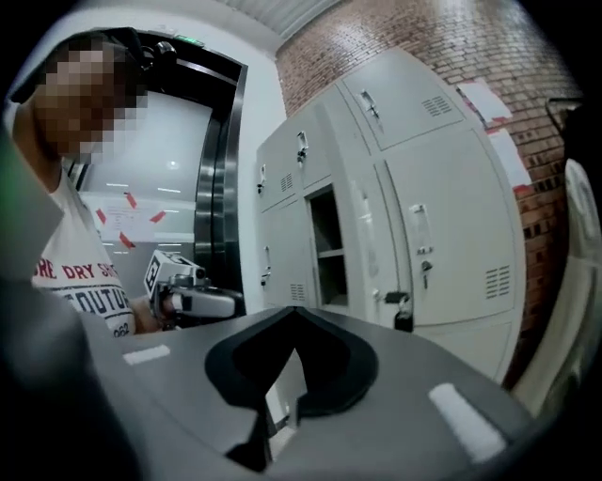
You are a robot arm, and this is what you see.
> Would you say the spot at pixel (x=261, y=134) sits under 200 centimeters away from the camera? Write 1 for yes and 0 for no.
1
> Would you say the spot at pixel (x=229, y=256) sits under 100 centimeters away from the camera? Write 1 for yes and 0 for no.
1
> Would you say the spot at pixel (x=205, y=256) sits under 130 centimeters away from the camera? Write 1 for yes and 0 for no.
1
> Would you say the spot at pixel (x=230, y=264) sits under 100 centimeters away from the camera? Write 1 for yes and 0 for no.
1
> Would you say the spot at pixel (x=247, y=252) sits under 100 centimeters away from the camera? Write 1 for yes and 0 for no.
1
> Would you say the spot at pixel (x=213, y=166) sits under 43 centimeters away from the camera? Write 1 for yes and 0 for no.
0
